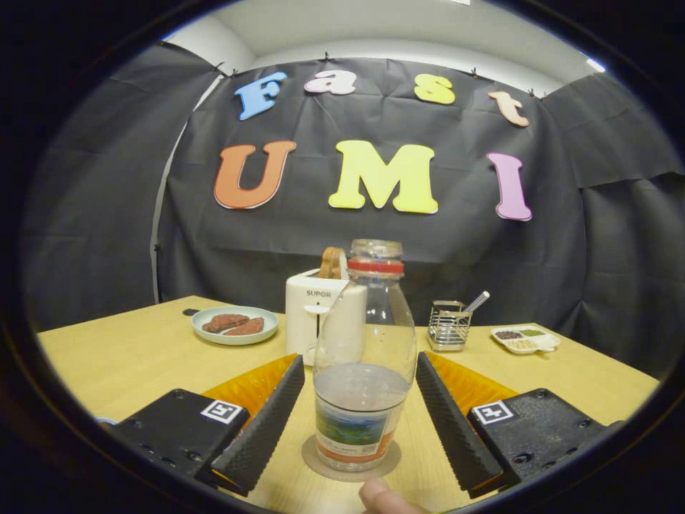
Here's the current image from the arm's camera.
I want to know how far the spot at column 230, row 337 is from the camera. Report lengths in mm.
370mm

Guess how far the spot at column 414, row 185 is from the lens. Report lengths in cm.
69.0cm

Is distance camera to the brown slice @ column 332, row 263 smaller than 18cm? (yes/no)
No

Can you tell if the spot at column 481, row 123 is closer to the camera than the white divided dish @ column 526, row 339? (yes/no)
No

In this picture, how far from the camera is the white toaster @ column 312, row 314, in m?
0.342m

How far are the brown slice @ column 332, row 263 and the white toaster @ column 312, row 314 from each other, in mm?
114mm

